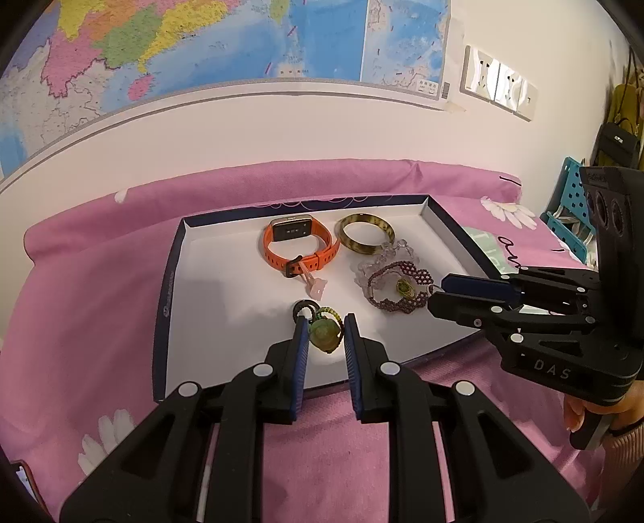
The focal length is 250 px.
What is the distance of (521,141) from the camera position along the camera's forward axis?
0.38 meters

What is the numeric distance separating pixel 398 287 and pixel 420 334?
0.05 m

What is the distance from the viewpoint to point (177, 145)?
248 mm

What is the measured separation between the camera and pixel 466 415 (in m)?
0.05

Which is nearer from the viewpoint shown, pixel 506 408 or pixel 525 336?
pixel 525 336

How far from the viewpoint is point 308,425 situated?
13.2cm

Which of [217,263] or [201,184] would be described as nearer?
[217,263]

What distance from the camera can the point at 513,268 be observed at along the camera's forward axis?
0.25 metres

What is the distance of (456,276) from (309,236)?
152 mm

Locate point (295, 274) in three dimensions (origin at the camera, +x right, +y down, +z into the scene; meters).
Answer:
(-0.025, 0.013, 0.218)

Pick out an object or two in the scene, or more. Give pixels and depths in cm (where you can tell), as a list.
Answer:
- black ring (302,305)
- green pendant (324,336): 12.3 cm
- orange smartwatch (298,245): 24.8 cm
- map (201,40)
- purple beaded bracelet (402,289)
- mottled brown bangle (366,237)

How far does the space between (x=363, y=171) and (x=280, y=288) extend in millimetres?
214

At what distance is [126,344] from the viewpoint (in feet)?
0.49

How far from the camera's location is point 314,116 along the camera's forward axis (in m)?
0.28

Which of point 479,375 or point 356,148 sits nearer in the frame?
point 479,375

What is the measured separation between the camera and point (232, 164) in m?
0.29

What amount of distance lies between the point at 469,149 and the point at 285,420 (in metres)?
0.49

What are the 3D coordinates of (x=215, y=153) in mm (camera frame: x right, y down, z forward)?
(-139, -135, 274)
